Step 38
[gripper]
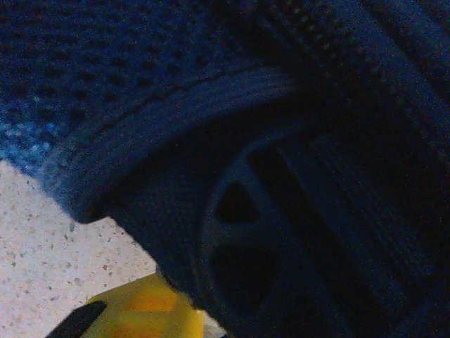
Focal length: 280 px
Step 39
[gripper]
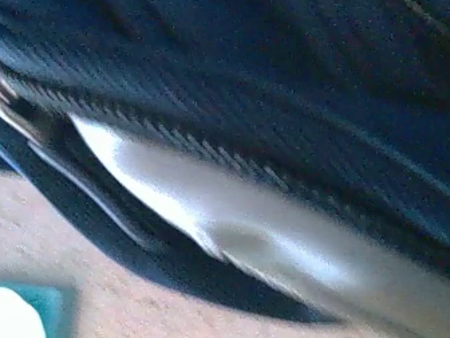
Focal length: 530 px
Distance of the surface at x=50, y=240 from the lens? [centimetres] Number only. 25.9
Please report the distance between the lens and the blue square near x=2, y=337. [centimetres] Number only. 23.8
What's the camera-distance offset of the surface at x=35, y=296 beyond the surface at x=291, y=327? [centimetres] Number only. 5.1
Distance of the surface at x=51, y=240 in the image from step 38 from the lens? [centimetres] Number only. 14.8
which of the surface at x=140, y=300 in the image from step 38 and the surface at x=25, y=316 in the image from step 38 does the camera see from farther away surface at x=25, y=316 in the image from step 38
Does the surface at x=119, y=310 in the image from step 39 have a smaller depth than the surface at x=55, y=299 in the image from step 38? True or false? false
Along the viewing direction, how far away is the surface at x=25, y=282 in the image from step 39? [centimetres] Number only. 26.1
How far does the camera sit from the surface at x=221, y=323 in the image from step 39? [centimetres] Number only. 19.8
